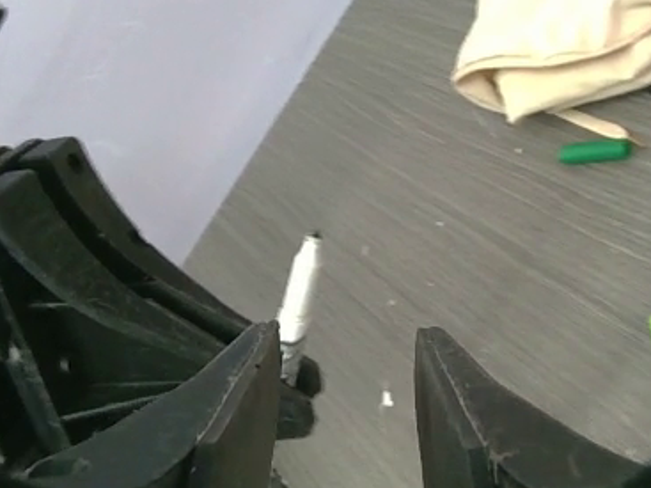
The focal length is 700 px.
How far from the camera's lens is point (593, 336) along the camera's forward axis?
0.376 m

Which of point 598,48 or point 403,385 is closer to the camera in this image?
point 598,48

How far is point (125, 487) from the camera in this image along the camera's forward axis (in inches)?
2.46

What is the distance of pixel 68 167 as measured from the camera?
225 millimetres

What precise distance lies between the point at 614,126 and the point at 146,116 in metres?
0.461

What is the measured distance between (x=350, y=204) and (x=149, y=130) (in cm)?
26.0

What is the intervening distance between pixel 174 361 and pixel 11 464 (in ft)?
0.194

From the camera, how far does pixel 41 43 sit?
632 millimetres

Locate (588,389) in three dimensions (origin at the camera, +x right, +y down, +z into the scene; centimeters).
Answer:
(14.1, 7.8, 36.7)

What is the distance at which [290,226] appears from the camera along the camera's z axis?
612mm

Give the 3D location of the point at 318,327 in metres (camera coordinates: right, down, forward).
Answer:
(-0.005, 0.064, 0.536)

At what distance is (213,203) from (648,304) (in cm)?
52.1

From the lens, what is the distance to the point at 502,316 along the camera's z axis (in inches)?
16.64

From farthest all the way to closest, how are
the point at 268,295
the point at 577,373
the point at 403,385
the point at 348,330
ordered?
the point at 268,295 > the point at 348,330 > the point at 403,385 > the point at 577,373

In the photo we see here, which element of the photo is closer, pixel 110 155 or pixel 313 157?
pixel 313 157

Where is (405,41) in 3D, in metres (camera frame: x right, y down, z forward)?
(0.069, -0.173, 0.598)

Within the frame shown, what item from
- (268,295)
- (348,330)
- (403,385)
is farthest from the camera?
(268,295)

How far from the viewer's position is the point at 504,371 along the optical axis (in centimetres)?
40.7

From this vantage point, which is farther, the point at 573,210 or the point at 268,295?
the point at 268,295

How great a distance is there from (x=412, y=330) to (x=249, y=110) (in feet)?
1.242

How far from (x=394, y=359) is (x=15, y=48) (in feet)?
1.418

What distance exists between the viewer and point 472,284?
44.9 centimetres

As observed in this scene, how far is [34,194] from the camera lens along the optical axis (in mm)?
206
